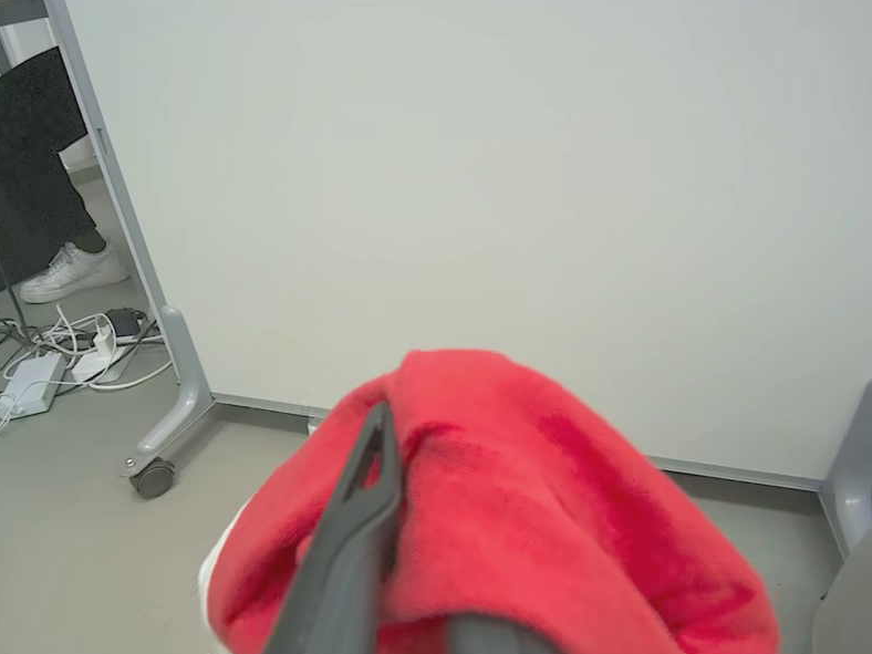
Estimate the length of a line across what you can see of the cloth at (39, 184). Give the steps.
Physical span ~ 47.5 cm
Edges: (11, 69), (56, 249)
Span in the image = sqrt((56 - 11)**2 + (249 - 69)**2) = 186 px
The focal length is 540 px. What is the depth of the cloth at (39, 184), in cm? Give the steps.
Depth = focal length * physical span / span in the image = 540 * 47.5 / 186 = 137.9 cm
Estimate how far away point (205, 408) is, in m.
0.938
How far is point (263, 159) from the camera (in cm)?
66.4
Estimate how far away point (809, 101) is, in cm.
46.0
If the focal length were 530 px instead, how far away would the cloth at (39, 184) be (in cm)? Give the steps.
Depth = focal length * physical span / span in the image = 530 * 47.5 / 186 = 135.3 cm
